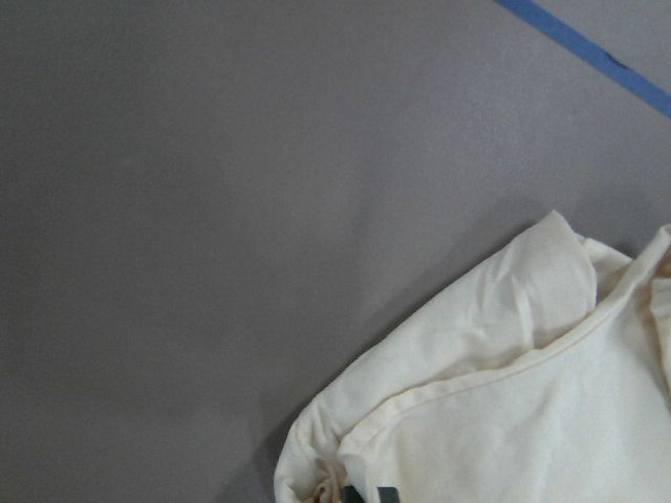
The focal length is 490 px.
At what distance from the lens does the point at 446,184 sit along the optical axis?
0.661 ft

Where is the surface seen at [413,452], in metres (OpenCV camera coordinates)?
(0.030, 0.076, 0.187)

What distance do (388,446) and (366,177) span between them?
104 mm

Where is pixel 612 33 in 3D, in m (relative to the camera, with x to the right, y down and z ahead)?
(0.127, -0.102, 0.223)

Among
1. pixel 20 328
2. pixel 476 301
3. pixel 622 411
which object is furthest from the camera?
pixel 622 411

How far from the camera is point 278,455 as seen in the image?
18.1 centimetres

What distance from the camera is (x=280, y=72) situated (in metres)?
0.188

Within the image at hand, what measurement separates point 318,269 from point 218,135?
0.206 ft

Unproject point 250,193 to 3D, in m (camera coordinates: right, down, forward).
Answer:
(-0.032, -0.023, 0.184)

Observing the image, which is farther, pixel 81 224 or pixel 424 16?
pixel 424 16

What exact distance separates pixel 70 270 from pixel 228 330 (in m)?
0.058

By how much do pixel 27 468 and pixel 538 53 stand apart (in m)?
0.253

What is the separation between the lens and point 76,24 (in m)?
0.173

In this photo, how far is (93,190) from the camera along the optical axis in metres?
0.172

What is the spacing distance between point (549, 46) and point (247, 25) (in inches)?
5.11

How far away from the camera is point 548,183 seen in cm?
21.1

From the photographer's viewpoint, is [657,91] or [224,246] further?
[657,91]

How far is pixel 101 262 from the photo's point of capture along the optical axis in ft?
0.561

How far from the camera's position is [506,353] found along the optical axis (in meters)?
0.202

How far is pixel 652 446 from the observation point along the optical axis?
8.82 inches

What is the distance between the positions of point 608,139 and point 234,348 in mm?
185

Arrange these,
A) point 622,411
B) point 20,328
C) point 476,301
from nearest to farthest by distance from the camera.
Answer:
point 20,328, point 476,301, point 622,411
